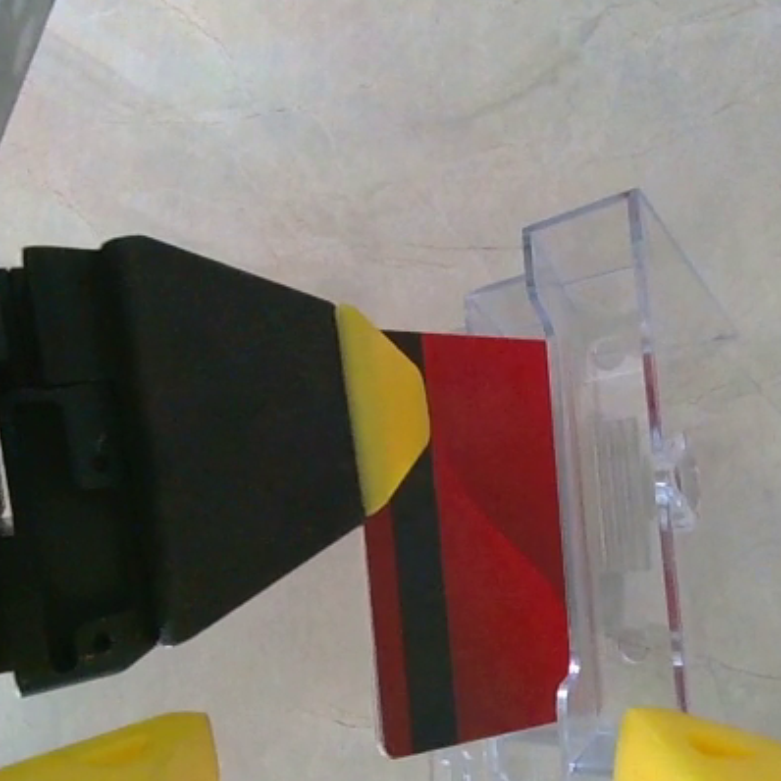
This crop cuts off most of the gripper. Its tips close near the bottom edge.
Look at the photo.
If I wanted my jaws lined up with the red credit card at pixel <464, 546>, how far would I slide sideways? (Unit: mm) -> 11 mm to the right
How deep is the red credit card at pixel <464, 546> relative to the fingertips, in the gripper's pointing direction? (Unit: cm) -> 7.1 cm
